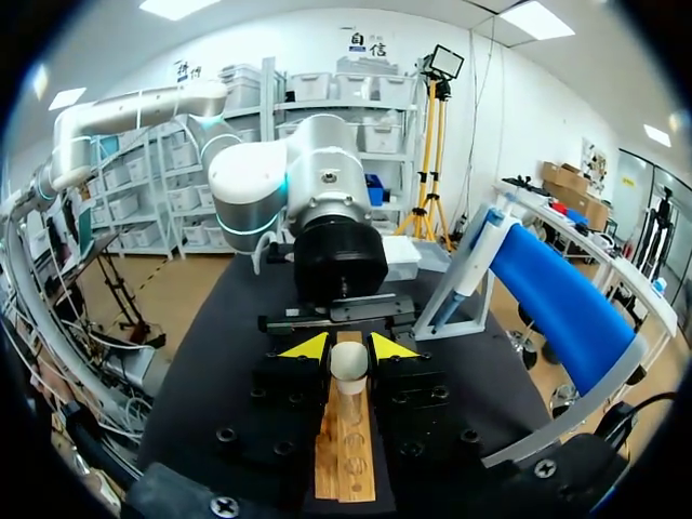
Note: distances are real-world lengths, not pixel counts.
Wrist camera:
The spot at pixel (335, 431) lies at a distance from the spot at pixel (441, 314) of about 22.7 cm.
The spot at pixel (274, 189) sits 26.4 cm from the camera.
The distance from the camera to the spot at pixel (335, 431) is 23.2 cm.
